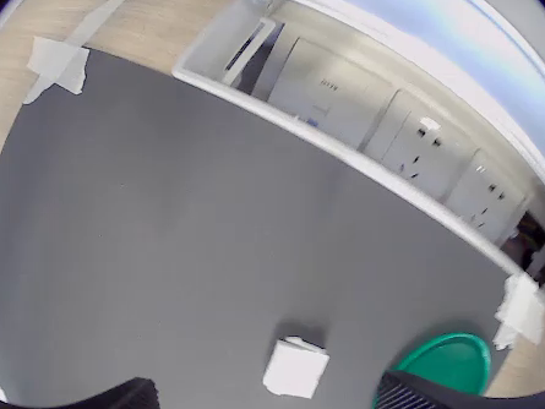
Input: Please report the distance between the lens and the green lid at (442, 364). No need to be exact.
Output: 0.15 m
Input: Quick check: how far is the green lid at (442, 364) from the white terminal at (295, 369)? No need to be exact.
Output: 0.09 m
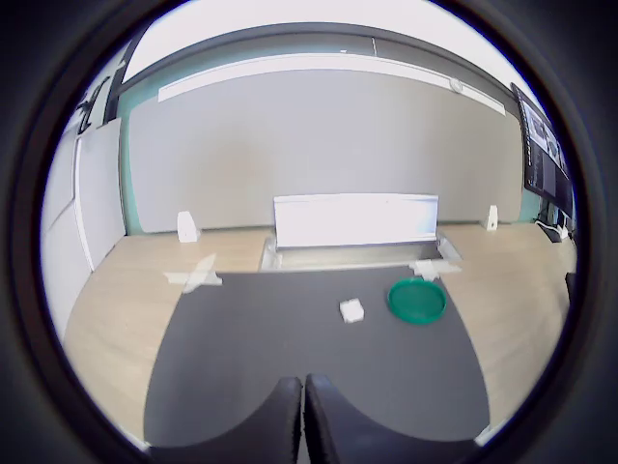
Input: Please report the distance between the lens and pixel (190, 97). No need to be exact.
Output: 0.38 m
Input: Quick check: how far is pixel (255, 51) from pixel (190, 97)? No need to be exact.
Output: 0.15 m
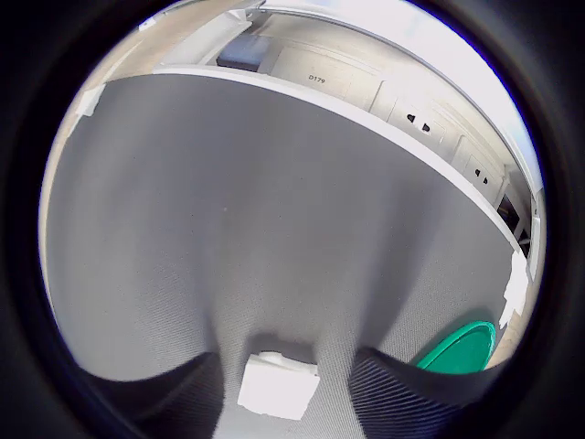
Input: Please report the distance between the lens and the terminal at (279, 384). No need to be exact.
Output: 0.07 m
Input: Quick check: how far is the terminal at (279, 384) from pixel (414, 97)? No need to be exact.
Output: 0.22 m
